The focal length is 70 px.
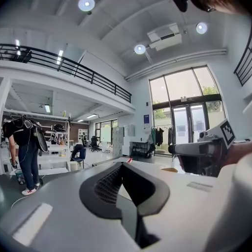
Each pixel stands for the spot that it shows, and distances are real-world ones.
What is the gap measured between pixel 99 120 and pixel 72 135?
247.2 cm

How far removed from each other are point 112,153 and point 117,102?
10.451 ft

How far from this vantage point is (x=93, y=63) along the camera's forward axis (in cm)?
266.0

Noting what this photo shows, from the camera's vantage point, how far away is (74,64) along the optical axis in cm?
197.5

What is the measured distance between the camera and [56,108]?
121.94 inches

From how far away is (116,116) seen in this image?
203.33 inches

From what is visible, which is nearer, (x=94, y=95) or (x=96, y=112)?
(x=94, y=95)

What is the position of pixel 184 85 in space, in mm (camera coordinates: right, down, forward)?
(2991, -1998, 2947)

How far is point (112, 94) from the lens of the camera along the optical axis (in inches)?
117.67

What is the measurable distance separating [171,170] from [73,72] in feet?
11.996

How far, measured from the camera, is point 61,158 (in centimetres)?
159.8

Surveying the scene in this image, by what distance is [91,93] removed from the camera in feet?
7.567

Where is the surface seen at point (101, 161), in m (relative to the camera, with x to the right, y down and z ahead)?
(-1.206, 1.782, 3.400)

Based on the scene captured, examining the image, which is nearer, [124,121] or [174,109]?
[174,109]

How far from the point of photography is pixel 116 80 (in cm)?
377.1

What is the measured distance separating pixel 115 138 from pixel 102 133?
167.8 centimetres

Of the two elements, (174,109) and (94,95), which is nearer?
(94,95)
